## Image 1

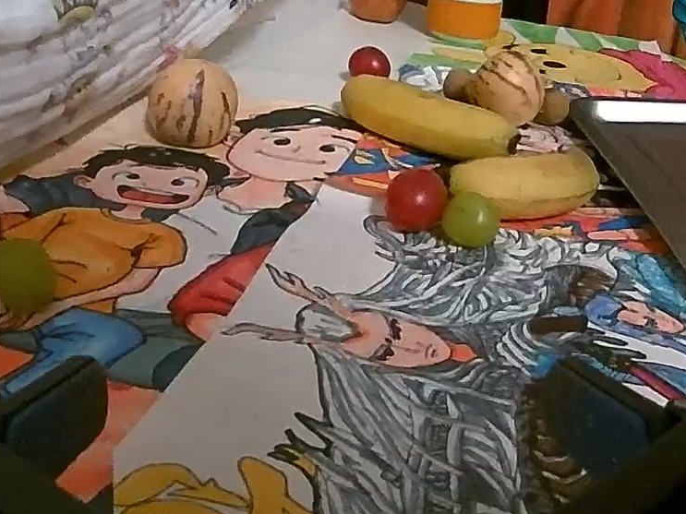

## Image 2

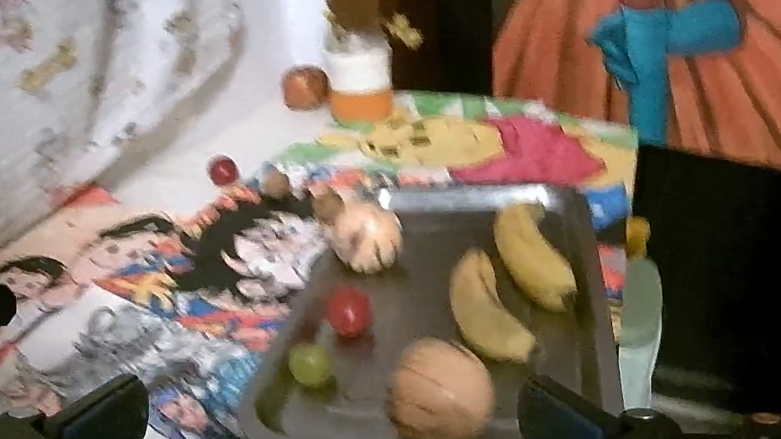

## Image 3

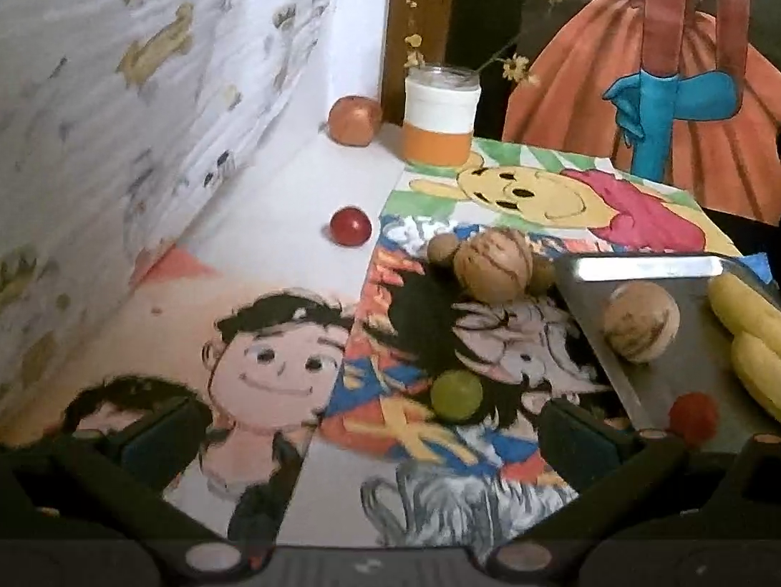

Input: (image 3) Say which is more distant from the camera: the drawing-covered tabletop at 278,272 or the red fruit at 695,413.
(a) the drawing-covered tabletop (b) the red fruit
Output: a
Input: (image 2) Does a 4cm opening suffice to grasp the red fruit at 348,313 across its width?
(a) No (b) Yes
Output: b
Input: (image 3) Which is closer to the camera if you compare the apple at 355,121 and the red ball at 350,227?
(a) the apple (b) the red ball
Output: b
